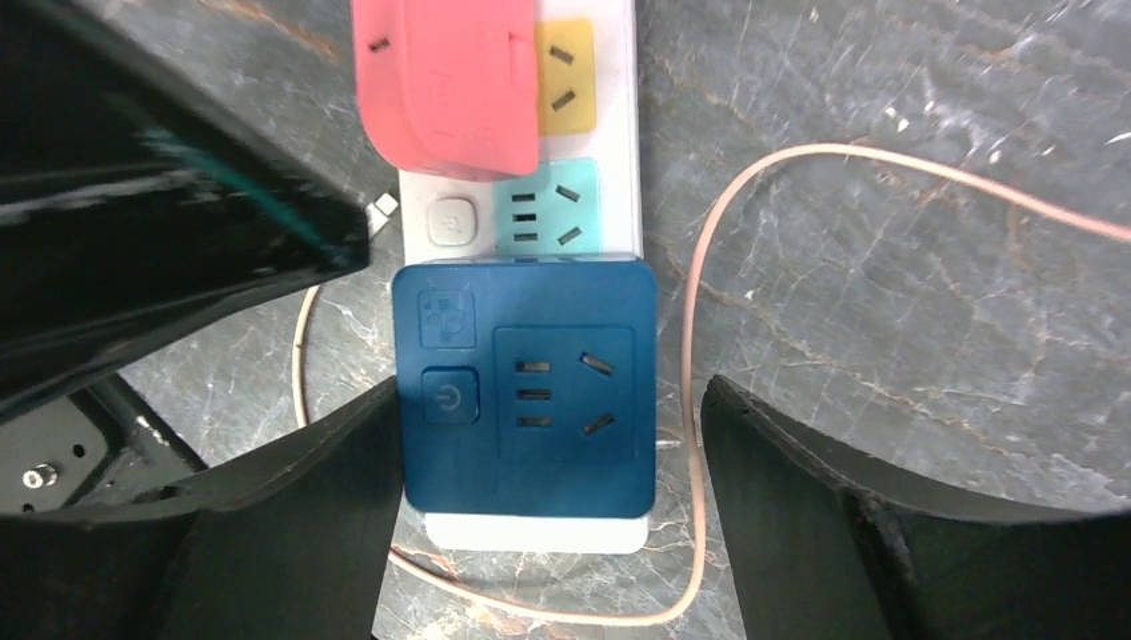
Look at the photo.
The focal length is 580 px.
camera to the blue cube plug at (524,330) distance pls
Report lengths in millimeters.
127 millimeters
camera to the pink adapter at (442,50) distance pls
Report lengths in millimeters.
135 millimeters
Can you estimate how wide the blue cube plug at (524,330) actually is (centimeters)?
5.8 centimeters
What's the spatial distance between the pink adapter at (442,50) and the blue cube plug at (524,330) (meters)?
0.069 meters
